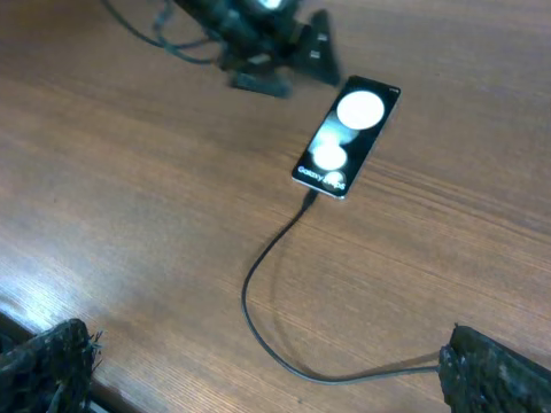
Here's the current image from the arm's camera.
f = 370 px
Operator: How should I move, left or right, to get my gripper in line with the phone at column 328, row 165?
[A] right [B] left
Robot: [A] right
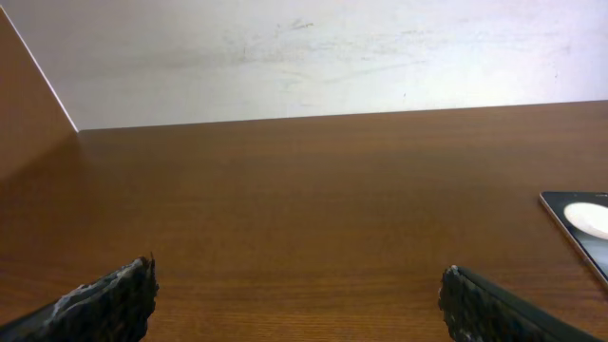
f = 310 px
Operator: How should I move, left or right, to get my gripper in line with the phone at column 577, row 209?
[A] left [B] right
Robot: [B] right
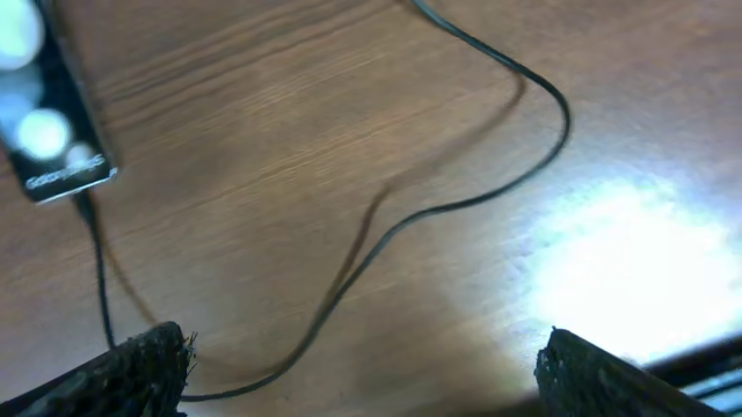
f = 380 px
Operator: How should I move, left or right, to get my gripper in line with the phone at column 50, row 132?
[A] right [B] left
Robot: [B] left
